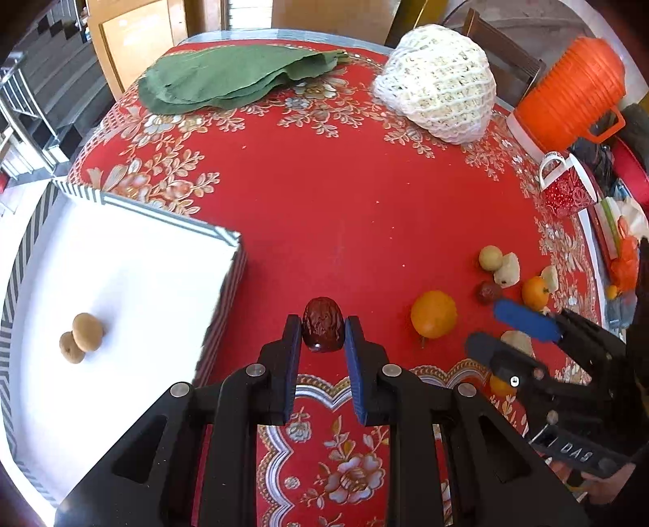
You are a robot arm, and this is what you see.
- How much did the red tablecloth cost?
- Can't tell from the photo
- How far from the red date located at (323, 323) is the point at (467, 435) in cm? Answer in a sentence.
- A straight line from the point at (467, 435) to the red date located at (323, 323) would be 8.0 cm long.
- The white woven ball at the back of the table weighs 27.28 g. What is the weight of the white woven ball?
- 27.28 g
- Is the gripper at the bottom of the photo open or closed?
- Partly closed, around an object
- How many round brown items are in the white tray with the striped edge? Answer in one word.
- Two
